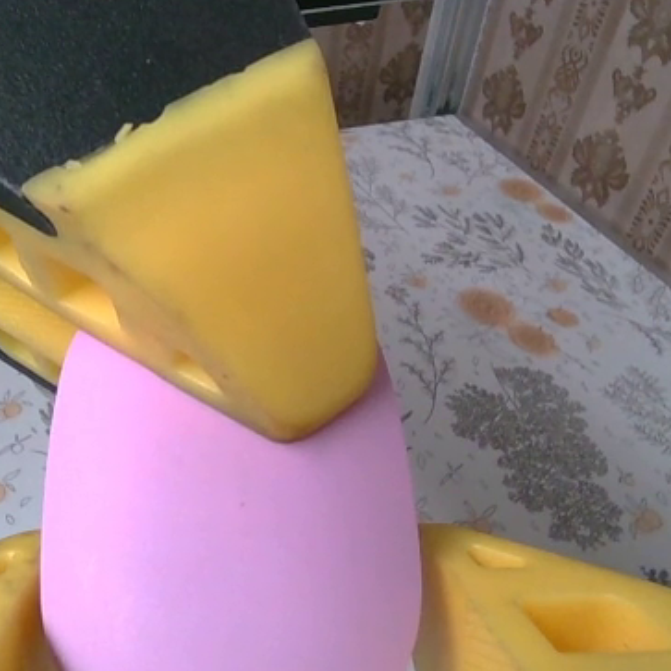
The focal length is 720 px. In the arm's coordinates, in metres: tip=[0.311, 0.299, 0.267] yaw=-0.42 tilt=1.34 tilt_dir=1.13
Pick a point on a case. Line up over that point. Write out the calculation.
Case: at (228, 527)
Spot straight below the gripper: (241, 561)
Gap right in the image ≈ -0.003 m
Gap up in the image ≈ -0.009 m (measured in the arm's xy plane; from this camera angle, the point appears above the landing spot)
Image right, in the arm's axes = (cos(yaw), sin(yaw)) = (cos(-0.42), sin(-0.42)) = (0.913, -0.408)
Image up, in the arm's axes = (-sin(yaw), cos(yaw)) = (0.408, 0.913)
Move = gap right · image right + gap up · image up = -0.003 · (0.913, -0.408) + (-0.009) · (0.408, 0.913) = (-0.006, -0.007) m
New position = tip + move = (0.311, 0.299) + (-0.006, -0.007) = (0.305, 0.292) m
Distance to move = √((-0.006)² + (-0.007)²) = 0.009 m
Lined up before moving (within 0.02 m)? 0.009 < 0.02, so yes
